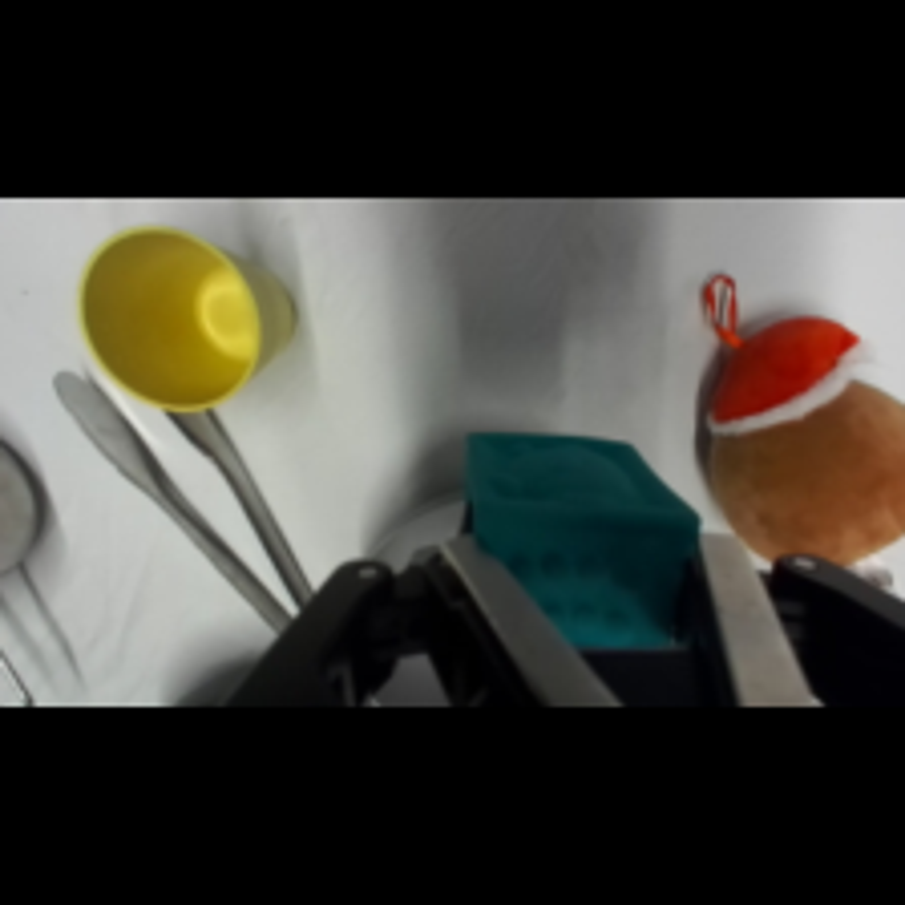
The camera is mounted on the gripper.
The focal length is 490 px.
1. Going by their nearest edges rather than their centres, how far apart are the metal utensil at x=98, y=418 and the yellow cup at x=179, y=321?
6 cm
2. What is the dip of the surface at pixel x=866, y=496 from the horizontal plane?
13 degrees
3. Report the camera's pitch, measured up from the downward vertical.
17 degrees
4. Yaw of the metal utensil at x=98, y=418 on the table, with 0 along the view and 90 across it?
37 degrees
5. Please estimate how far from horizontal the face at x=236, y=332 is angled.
2 degrees
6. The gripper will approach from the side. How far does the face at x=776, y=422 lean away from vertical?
54 degrees
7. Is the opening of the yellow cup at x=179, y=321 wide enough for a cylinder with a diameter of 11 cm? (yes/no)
No
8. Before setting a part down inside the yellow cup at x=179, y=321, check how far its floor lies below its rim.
8 cm
